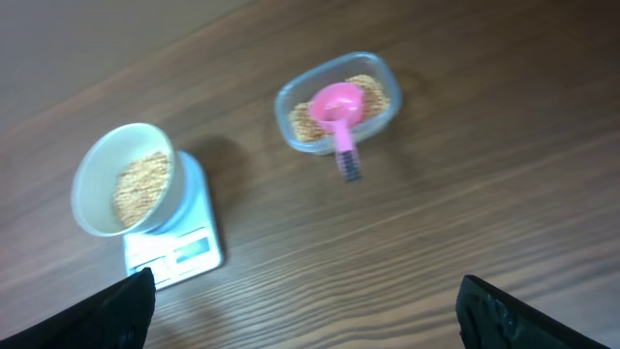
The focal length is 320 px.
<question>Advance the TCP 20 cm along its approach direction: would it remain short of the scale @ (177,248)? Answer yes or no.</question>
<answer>Yes</answer>
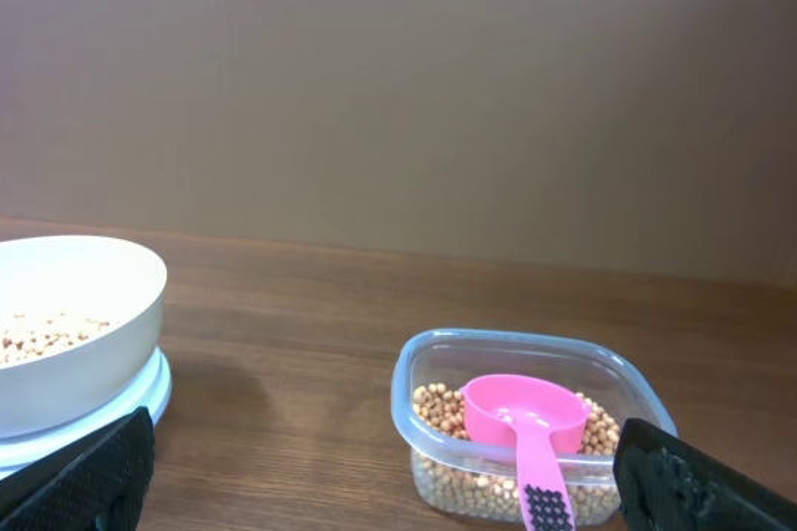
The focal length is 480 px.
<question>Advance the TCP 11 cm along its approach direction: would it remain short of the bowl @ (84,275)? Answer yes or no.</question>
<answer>Yes</answer>
